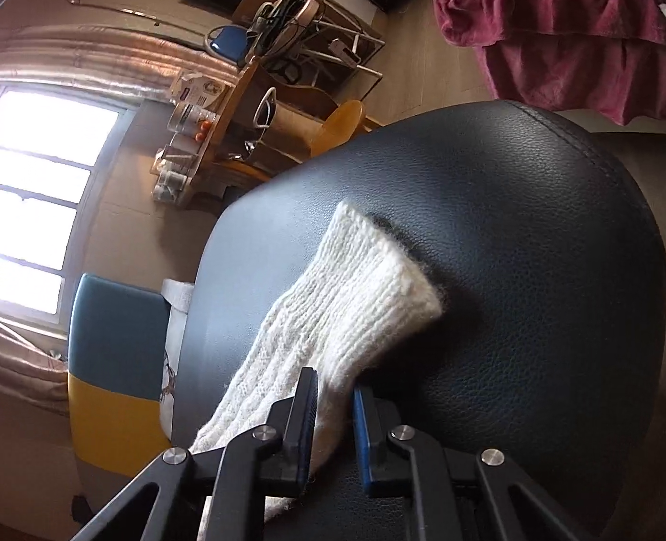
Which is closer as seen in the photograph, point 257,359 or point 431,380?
point 431,380

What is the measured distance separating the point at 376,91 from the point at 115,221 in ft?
4.226

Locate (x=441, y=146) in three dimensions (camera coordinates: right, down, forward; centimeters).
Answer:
(5.3, -6.2, 12.9)

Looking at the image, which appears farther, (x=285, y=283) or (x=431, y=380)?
(x=285, y=283)

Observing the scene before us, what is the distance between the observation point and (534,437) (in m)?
0.064

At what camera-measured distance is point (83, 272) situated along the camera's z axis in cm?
94.4

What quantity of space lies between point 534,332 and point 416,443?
5.1 cm

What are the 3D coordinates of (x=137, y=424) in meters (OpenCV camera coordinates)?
(-0.729, 0.548, 0.796)

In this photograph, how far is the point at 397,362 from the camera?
0.381ft

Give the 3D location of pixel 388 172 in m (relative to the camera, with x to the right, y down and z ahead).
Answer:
(0.030, -0.054, 0.154)

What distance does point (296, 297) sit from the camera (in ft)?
0.549

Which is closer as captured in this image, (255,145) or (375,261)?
(375,261)

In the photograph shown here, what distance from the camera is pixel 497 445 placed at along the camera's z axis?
0.073m

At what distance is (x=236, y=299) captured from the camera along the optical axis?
281 mm

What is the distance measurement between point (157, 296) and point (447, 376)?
1.026 m

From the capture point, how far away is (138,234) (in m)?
1.081

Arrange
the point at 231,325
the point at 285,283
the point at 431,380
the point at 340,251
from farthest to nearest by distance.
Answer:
the point at 231,325 → the point at 285,283 → the point at 340,251 → the point at 431,380

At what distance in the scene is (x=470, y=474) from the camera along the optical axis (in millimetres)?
59

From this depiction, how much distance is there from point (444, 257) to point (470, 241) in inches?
0.51

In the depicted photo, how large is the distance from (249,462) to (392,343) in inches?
2.89

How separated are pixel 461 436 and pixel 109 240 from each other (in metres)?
1.391

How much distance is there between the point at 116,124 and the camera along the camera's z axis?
101.1cm

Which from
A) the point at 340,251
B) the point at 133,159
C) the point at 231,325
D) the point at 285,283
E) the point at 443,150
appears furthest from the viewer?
the point at 133,159
